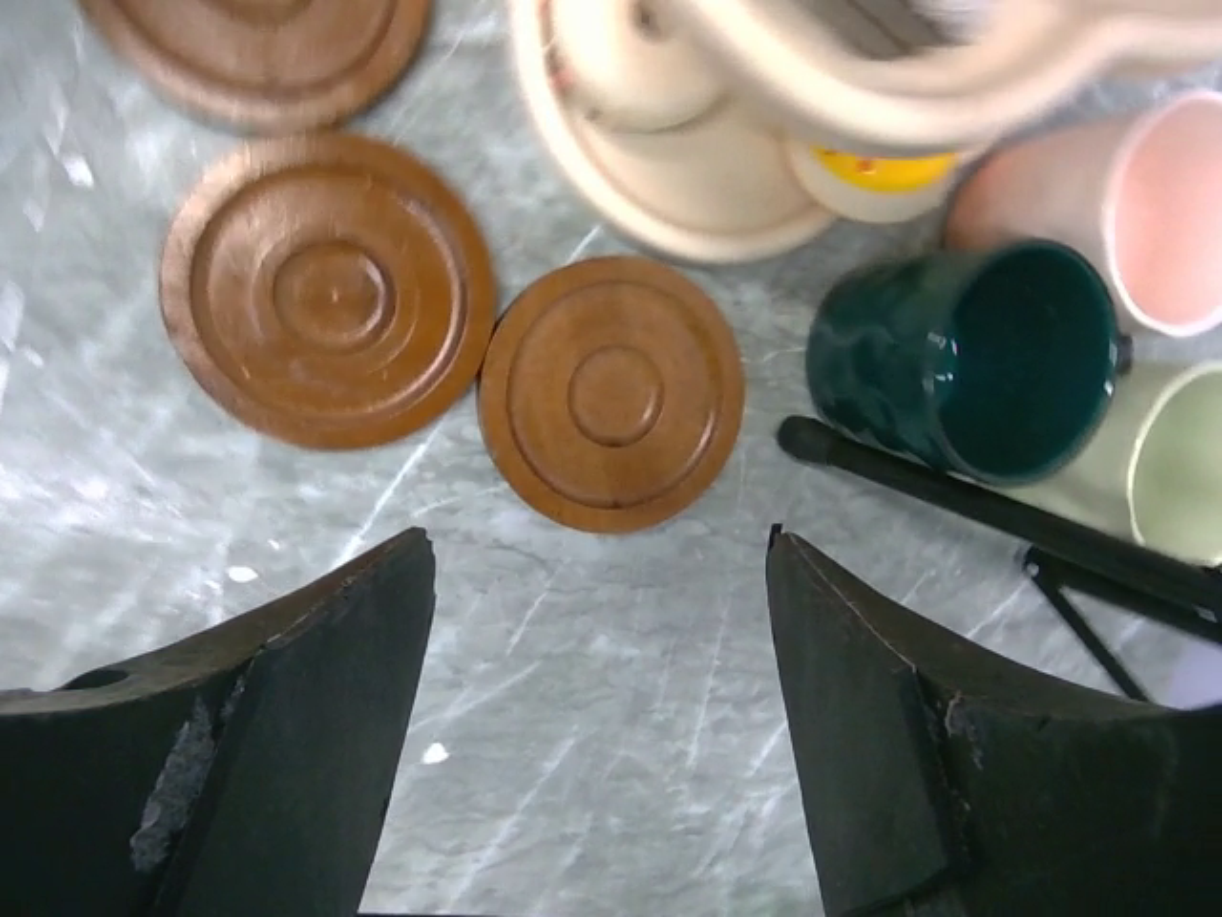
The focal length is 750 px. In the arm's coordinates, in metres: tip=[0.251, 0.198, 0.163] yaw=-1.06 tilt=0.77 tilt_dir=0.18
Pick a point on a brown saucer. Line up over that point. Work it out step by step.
Brown saucer: pixel (613, 371)
Going straight down, the gripper lands at: (499, 447)
Offset right in the picture ≈ 0.047 m
Offset up in the picture ≈ 0.028 m
Picture right, in the arm's axes = (cos(yaw), sin(yaw)) = (cos(-1.06), sin(-1.06)) = (0.489, -0.872)
Picture up, in the arm's axes = (-sin(yaw), cos(yaw)) = (0.872, 0.489)
Move = offset right × picture right + offset up × picture up = 0.047 × (0.489, -0.872) + 0.028 × (0.872, 0.489) = (0.047, -0.027) m
Target = tip + move = (0.251, 0.198) + (0.047, -0.027) = (0.298, 0.171) m
Length of the move = √(0.047² + (-0.027)²) = 0.054 m
Lined up to begin with (within 0.02 m)? 0.054 ≥ 0.02, so no
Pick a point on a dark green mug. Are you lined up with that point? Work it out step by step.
Dark green mug: pixel (961, 362)
Going straight down, the gripper lands at: (499, 447)
Offset right in the picture ≈ 0.210 m
Offset up in the picture ≈ 0.031 m
Picture right, in the arm's axes = (cos(yaw), sin(yaw)) = (cos(-1.06), sin(-1.06)) = (0.489, -0.872)
Picture up, in the arm's axes = (-sin(yaw), cos(yaw)) = (0.872, 0.489)
Move = offset right × picture right + offset up × picture up = 0.210 × (0.489, -0.872) + 0.031 × (0.872, 0.489) = (0.130, -0.168) m
Target = tip + move = (0.251, 0.198) + (0.130, -0.168) = (0.381, 0.030) m
Length of the move = √(0.130² + (-0.168)²) = 0.212 m
Lined up (within 0.02 m)? 0.212 ≥ 0.02, so no
